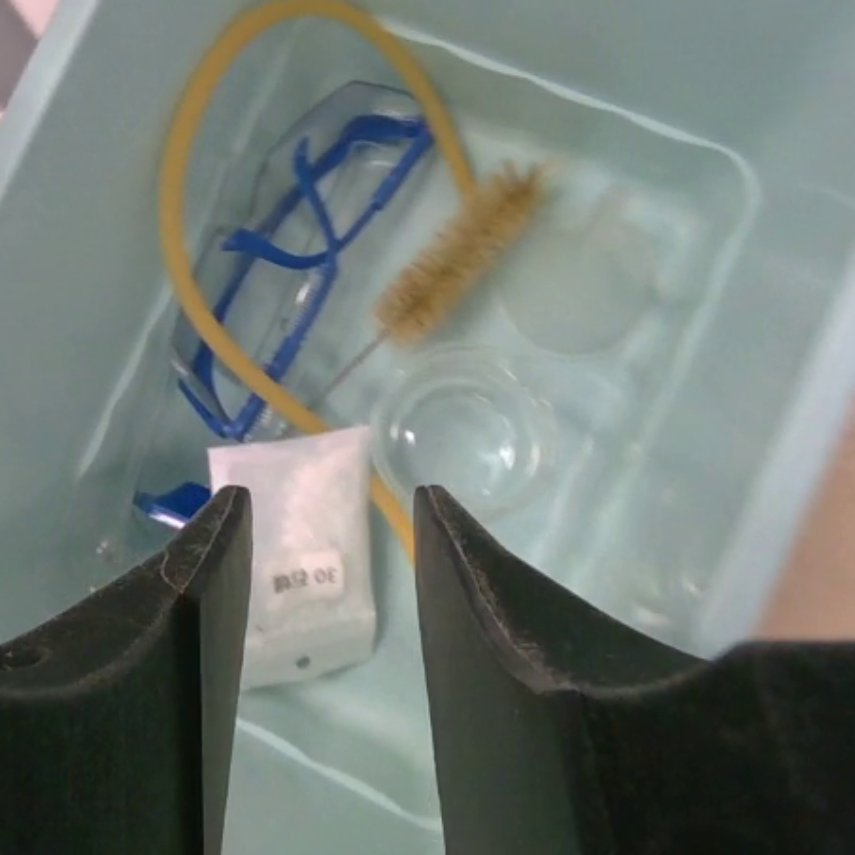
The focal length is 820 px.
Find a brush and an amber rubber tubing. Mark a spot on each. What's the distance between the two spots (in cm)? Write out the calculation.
Brush: pixel (482, 231), depth ≈ 31.7 cm
Amber rubber tubing: pixel (304, 4), depth ≈ 28.4 cm
Gap in the image plane ≈ 9.8 cm
Depth gap = 31.7 − 28.4 = 3.3 cm
Straight-line distance = √(gap in the image plane² + depth gap²) = √(9.8² + 3.3²) = 10.3 cm
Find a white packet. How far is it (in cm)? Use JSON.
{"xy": [304, 476], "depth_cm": 29.1}
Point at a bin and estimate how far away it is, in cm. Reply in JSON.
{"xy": [761, 80], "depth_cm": 24.3}
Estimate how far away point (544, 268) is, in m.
0.324
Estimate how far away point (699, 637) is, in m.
0.174
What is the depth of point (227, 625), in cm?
11.0
